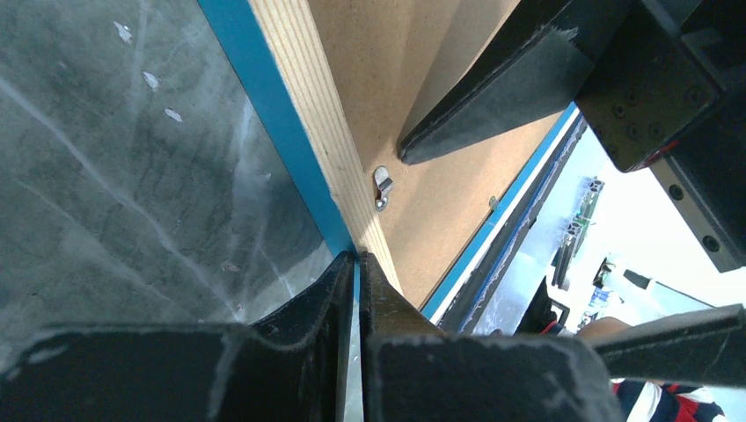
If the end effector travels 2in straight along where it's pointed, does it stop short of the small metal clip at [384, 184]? No.
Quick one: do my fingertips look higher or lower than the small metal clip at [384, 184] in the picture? The fingertips are lower in the picture.
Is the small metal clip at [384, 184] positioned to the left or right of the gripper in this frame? Hmm, right.
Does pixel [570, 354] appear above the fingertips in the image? No.
